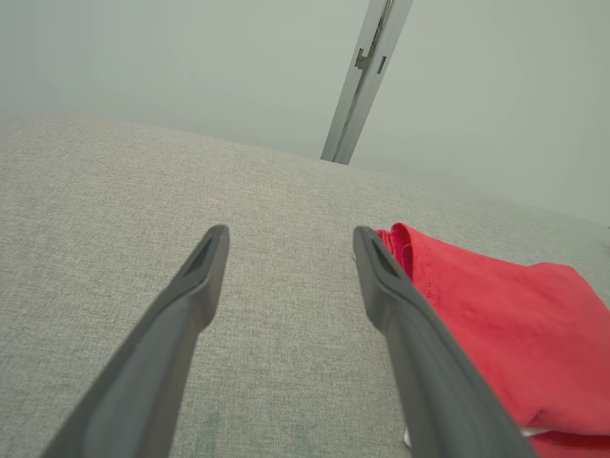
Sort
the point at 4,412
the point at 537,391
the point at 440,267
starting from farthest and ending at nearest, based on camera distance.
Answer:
the point at 440,267 > the point at 537,391 > the point at 4,412

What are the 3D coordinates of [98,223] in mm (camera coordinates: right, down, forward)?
(-162, -4, 230)

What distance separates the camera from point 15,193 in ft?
0.77

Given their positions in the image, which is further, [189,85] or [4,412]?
[189,85]

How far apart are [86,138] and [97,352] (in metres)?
0.28

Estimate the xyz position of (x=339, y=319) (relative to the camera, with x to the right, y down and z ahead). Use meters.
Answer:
(0.025, 0.065, 0.225)

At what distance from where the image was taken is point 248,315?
0.681 feet

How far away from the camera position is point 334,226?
310 millimetres

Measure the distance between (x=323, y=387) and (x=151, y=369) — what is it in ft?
0.48

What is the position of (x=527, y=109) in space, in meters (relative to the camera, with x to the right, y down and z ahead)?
(0.536, -0.289, 0.757)

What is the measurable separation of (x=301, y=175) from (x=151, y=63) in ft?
1.50

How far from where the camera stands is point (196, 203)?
280mm

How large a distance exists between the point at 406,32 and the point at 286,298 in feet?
2.11

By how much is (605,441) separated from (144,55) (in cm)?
80.2

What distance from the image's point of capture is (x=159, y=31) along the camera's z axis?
561 millimetres

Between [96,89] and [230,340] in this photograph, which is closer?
[230,340]

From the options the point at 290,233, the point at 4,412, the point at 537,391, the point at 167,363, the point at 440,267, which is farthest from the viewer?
the point at 290,233

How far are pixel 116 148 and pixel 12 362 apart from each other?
25.0 centimetres

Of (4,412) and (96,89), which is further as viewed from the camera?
(96,89)

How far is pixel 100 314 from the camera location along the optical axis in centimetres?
17.8

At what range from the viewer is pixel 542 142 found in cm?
81.8

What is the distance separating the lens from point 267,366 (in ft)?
0.61

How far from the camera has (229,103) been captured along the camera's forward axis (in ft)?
2.17
